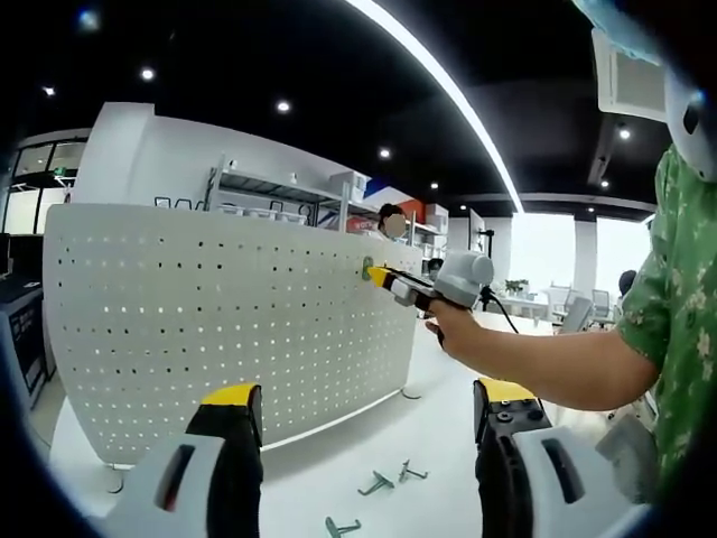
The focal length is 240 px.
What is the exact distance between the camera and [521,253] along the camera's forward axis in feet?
15.27

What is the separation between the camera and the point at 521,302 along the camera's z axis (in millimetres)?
2731

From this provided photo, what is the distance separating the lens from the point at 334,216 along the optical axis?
335.1 cm

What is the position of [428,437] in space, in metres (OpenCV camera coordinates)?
(0.126, 0.319, 0.373)

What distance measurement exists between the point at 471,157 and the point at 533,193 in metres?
1.85

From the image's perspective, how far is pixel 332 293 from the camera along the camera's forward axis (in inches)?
14.92

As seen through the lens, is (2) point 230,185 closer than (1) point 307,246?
No

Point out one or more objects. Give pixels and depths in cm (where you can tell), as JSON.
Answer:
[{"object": "white pegboard", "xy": [224, 324], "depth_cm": 25.7}, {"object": "white table", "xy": [371, 447], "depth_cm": 34.4}, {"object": "small green hook", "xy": [366, 267], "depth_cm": 42.9}, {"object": "green patterned sleeve", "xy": [646, 305]}]

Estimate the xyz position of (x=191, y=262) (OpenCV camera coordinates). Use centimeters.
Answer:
(-20.0, -1.4, 22.1)

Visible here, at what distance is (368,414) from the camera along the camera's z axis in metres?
0.46

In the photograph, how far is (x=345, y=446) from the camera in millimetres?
343

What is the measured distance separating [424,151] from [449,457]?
3.83 m

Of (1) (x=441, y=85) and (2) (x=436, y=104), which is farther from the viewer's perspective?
(2) (x=436, y=104)

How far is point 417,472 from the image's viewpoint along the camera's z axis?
27.2 cm

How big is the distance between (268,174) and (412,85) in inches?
78.18

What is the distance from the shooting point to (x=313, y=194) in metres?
2.56

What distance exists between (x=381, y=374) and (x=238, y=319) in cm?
34.8

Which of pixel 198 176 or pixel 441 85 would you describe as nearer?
pixel 441 85
